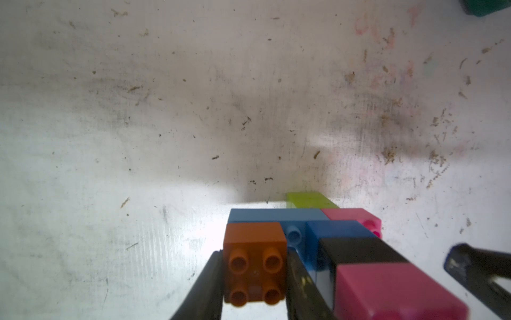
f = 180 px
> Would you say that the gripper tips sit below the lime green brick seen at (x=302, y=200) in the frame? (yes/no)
Yes.
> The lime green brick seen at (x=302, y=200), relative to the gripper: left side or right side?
Right.
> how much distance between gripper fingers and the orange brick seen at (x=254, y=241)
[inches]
About 0.6 inches.
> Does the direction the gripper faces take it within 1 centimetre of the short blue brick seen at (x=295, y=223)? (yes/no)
No.
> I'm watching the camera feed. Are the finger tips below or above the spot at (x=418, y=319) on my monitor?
Above.
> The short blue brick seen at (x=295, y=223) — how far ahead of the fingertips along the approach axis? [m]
About 0.024 metres.
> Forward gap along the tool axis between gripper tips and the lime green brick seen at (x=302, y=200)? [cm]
About 6.0 centimetres.
